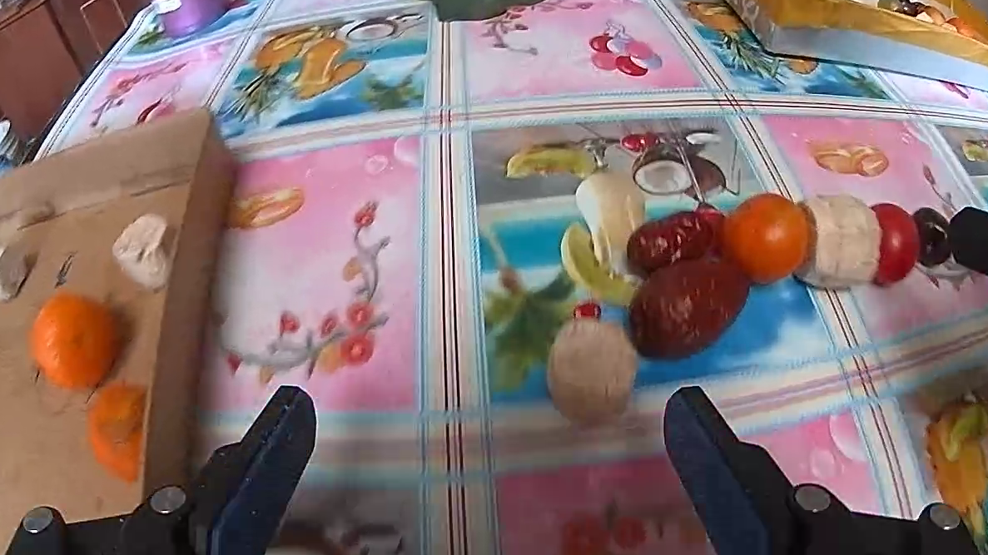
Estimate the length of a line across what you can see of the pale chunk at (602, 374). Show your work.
Physical span ≈ 2.6 cm
Edges: (546, 362), (633, 382)
Apparent span = sqrt((633 - 546)^2 + (382 - 362)^2) = 89 px
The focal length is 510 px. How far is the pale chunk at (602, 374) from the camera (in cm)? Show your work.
Distance = focal length * physical span / apparent span = 510 * 2.6 / 89 = 14.9 cm
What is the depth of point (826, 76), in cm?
25.5
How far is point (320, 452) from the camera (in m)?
0.143
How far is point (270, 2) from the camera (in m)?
0.355
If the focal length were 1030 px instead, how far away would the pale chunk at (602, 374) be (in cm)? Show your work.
Distance = focal length * physical span / apparent span = 1030 * 2.6 / 89 = 30.1 cm
